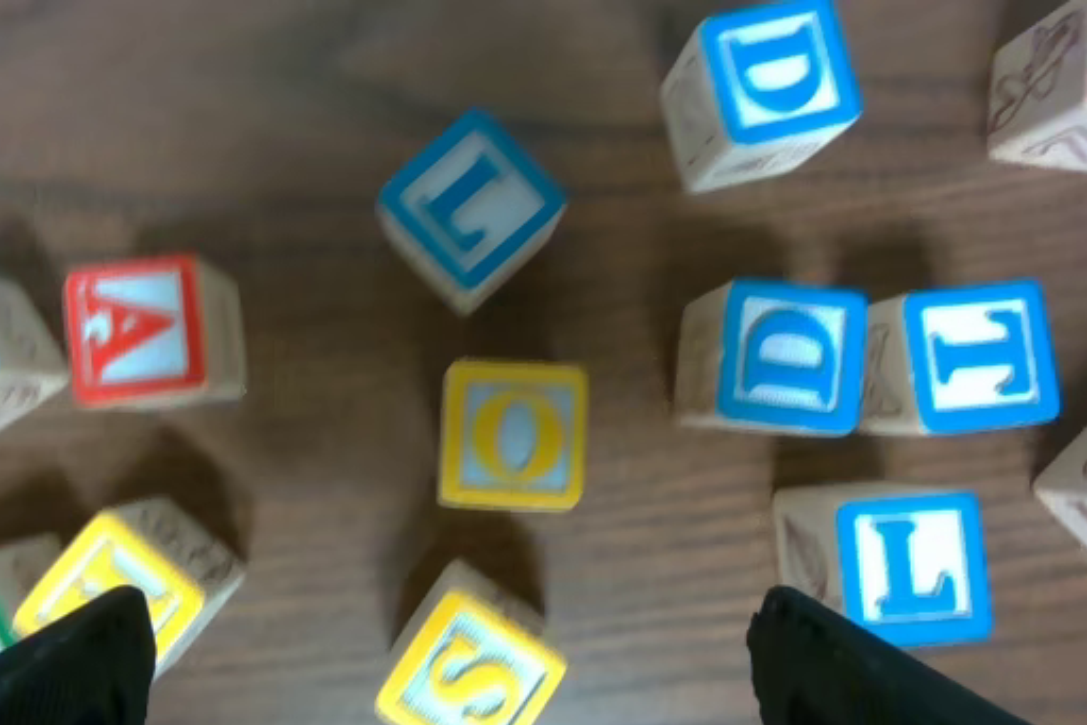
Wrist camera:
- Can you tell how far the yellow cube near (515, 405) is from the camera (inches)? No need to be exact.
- Estimated at 6 inches.
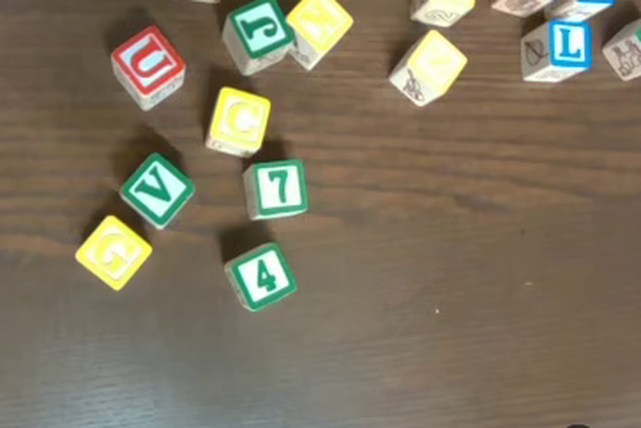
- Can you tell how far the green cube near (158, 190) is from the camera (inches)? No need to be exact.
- Estimated at 12 inches.
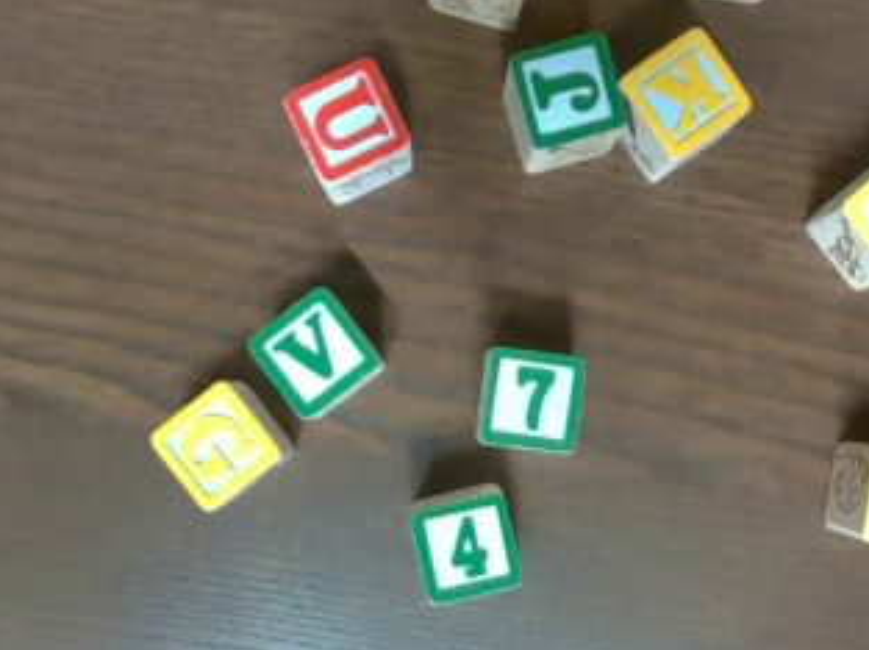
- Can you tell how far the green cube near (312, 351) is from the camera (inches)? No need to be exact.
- Estimated at 11 inches.
